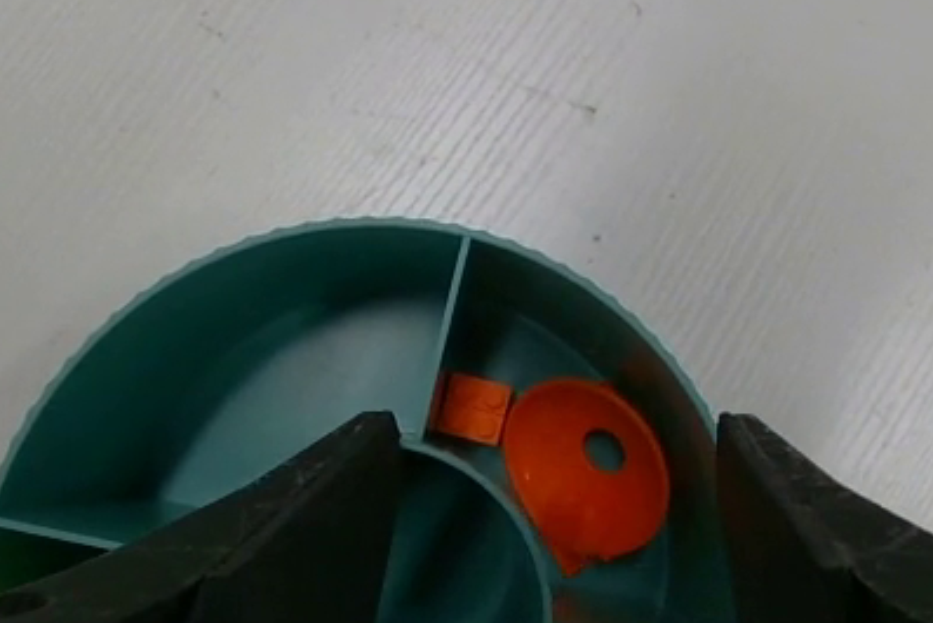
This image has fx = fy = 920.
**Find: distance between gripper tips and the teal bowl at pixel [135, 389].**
Approximately 102 millimeters.

